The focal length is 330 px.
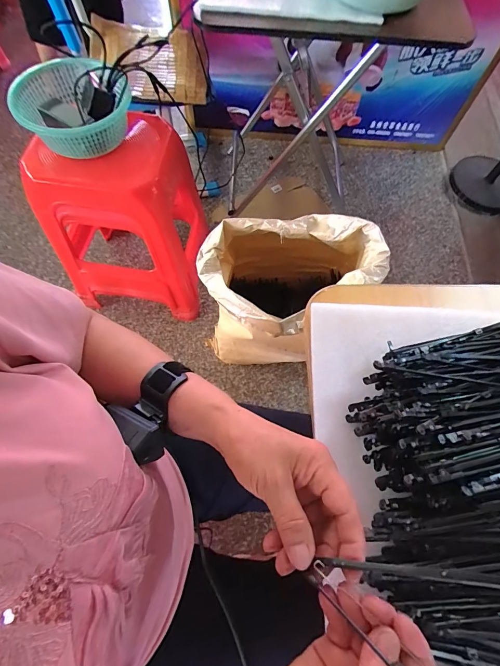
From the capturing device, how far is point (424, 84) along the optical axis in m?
1.292

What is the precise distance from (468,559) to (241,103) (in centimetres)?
170.0

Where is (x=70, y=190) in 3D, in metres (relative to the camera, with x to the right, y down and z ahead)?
(-0.406, -0.321, 0.754)

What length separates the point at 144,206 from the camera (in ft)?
2.569

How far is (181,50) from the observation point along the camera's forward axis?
3.617ft

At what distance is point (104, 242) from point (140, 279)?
16.66 inches

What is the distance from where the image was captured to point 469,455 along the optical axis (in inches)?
11.16

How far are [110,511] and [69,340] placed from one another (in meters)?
0.161

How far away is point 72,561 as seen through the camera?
0.204 m

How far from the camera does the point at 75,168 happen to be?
750 mm

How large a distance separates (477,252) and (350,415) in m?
1.367

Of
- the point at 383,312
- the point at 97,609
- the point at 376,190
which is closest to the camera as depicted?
the point at 97,609

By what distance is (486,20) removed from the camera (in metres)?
1.121

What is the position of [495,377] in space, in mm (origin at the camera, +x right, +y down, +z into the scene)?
(243, 44, 330)

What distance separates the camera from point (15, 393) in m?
0.219

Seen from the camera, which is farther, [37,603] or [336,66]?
[336,66]

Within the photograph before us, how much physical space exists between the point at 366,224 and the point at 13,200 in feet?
4.850

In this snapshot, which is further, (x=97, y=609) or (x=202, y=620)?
(x=202, y=620)

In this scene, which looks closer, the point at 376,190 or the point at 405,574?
the point at 405,574

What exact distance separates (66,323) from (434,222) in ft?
4.939

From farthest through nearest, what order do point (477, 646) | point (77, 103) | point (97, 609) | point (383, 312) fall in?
point (77, 103) > point (383, 312) > point (477, 646) > point (97, 609)

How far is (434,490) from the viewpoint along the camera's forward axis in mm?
282

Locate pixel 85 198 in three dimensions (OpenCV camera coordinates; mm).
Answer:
(-377, -309, 766)
